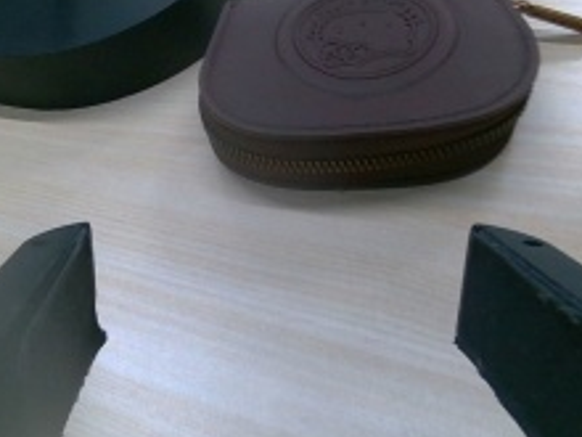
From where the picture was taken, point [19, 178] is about 21.7 centimetres away.
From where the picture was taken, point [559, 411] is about 8.0 centimetres away.
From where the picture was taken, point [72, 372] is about 8.8 centimetres away.
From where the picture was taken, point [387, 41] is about 19.5 centimetres away.
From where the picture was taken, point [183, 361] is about 16.3 centimetres away.
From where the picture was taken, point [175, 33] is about 23.1 centimetres away.
